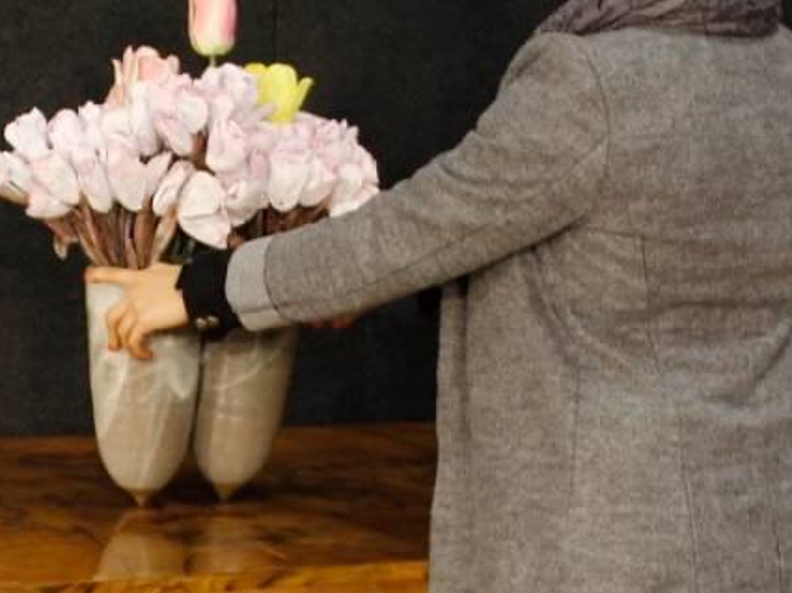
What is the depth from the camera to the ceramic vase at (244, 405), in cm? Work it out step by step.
Opposite edges: (242, 333), (224, 499)
Real span across the line of sight ≈ 17.3 cm
Span in pixels = √((242 − 224)² + (499 − 333)²) = 167 px
Focal length ≈ 2820 px
Depth = focal length × real span ÷ span in pixels = 2820 × 17.3 ÷ 167 = 292.1 cm
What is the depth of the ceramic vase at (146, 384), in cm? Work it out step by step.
Opposite edges: (114, 282), (124, 492)
Real span across the line of sight ≈ 21.5 cm
Span in pixels = √((124 − 114)² + (492 − 282)²) = 210 px
Depth = focal length × real span ÷ span in pixels = 2820 × 21.5 ÷ 210 = 288.7 cm
